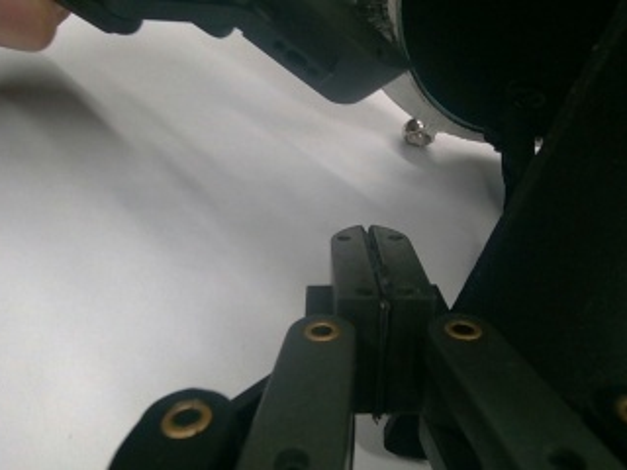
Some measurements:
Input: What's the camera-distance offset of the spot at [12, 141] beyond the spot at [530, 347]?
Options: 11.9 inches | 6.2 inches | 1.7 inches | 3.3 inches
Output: 3.3 inches
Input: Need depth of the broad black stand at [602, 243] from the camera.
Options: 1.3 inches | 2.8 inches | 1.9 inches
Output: 2.8 inches
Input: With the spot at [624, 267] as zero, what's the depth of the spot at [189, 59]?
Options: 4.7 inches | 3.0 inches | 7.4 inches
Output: 4.7 inches
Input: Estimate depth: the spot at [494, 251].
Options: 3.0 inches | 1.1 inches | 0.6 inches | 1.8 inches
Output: 3.0 inches
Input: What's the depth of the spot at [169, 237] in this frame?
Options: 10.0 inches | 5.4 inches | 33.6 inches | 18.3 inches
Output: 5.4 inches
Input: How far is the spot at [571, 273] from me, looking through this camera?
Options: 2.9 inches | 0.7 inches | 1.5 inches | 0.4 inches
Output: 2.9 inches
